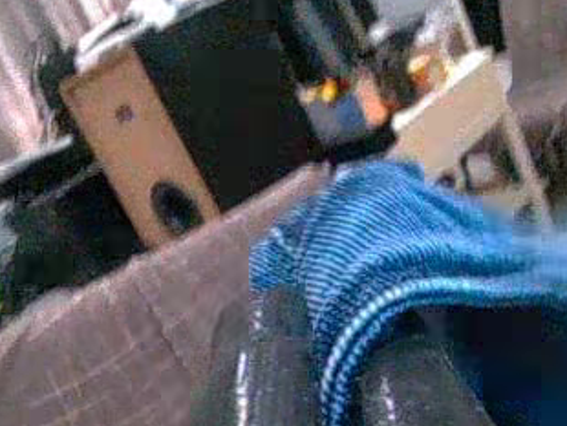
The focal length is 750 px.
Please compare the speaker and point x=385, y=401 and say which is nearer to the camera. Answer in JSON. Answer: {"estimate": "point x=385, y=401"}
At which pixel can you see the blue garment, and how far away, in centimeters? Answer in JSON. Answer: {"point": [395, 247], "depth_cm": 8.2}
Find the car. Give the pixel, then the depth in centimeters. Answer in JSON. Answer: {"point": null, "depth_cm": null}
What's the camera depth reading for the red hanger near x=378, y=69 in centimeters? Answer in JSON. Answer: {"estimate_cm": null}
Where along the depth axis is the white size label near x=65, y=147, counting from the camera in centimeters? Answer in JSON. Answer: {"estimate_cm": null}
